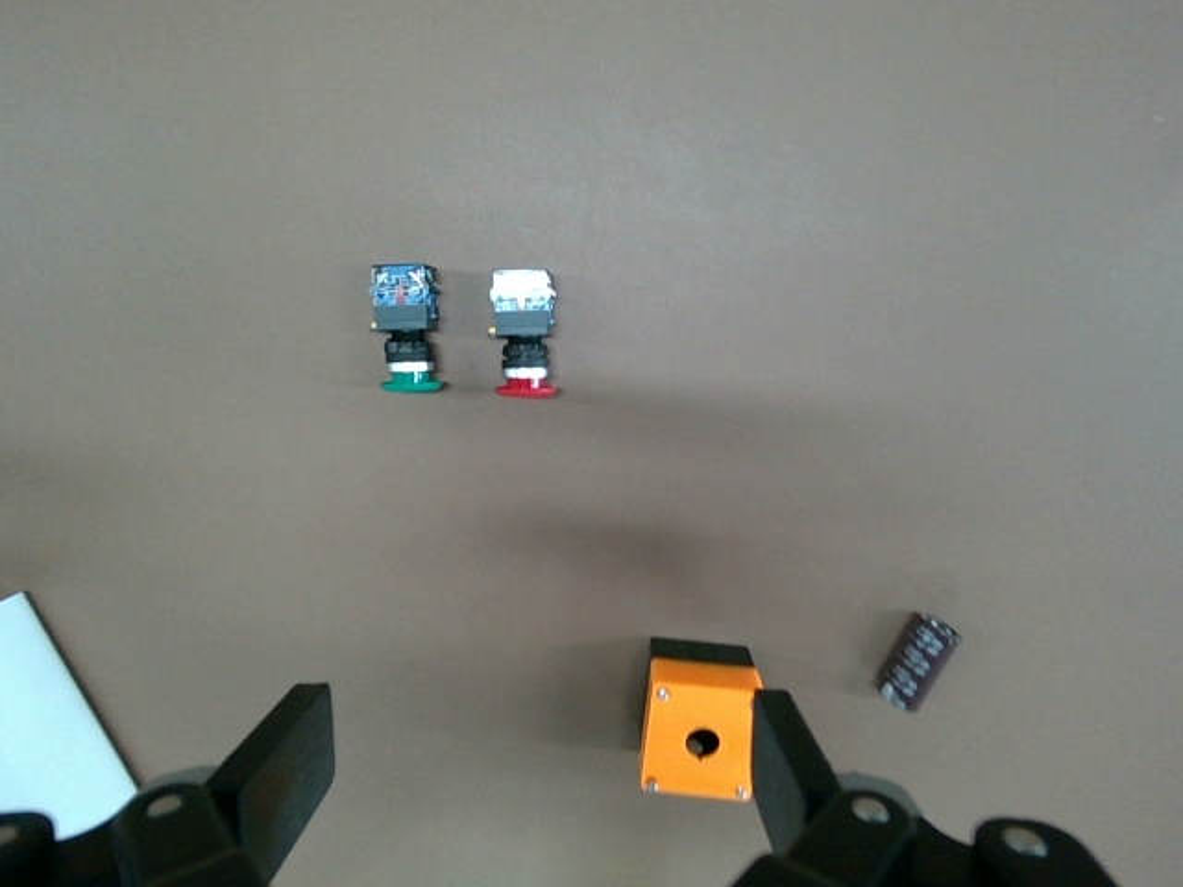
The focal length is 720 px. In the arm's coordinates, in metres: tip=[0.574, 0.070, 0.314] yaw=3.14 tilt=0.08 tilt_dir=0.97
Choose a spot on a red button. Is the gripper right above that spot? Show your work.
Red button: pixel (525, 342)
Spot straight below the gripper: (597, 447)
Gap right in the picture ≈ -0.043 m
Gap up in the picture ≈ 0.071 m
Picture right, in the arm's axes = (cos(yaw), sin(yaw)) = (cos(3.14), sin(3.14)) = (-1.000, 0.002)
Picture up, in the arm's axes = (-sin(yaw), cos(yaw)) = (-0.002, -1.000)
Move = gap right × picture right + gap up × picture up = -0.043 × (-1.000, 0.002) + 0.071 × (-0.002, -1.000) = (0.043, -0.071) m
Target = tip + move = (0.574, 0.070) + (0.043, -0.071) = (0.617, -0.001) m
Length of the move = √(0.043² + (-0.071)²) = 0.083 m
Lined up (within 0.02 m)? 0.083 ≥ 0.02, so no
